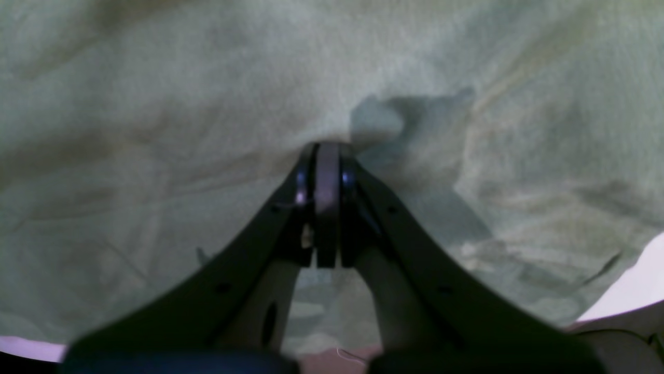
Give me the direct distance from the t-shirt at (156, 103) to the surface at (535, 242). 167 mm
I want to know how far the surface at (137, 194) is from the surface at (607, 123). 193 mm
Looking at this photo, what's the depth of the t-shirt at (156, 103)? 113 mm
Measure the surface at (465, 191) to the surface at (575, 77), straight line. 52 mm
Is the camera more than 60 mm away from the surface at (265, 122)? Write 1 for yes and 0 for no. 1
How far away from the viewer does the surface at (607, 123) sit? 99 mm
